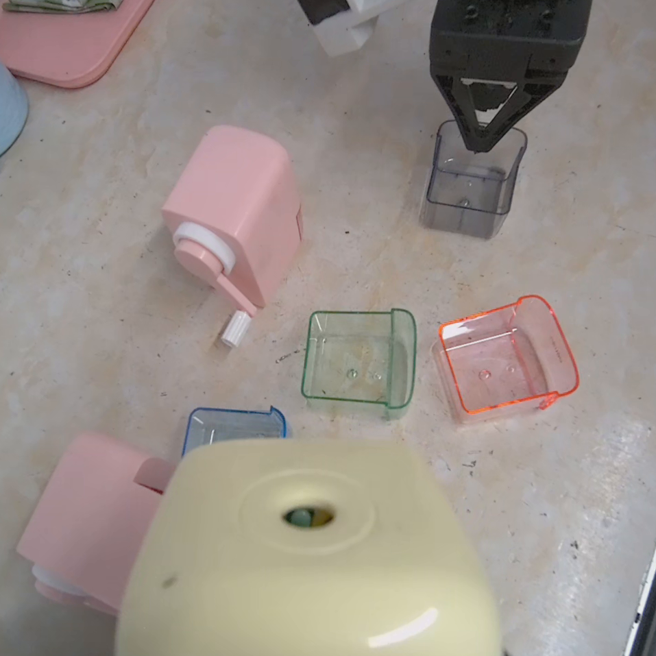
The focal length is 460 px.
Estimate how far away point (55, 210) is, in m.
0.34
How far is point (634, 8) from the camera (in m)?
0.35
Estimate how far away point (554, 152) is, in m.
0.32
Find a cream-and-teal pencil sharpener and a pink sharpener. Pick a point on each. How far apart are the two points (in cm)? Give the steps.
Cream-and-teal pencil sharpener: pixel (310, 619), depth ≈ 5.4 cm
Pink sharpener: pixel (233, 216), depth ≈ 23.4 cm
Gap in the image plane ≈ 10.4 cm
Depth gap = 23.4 - 5.4 = 18.0 cm
Distance = √(gap in the image plane² + depth gap²) = √(10.4² + 18.0²) = 20.8 cm
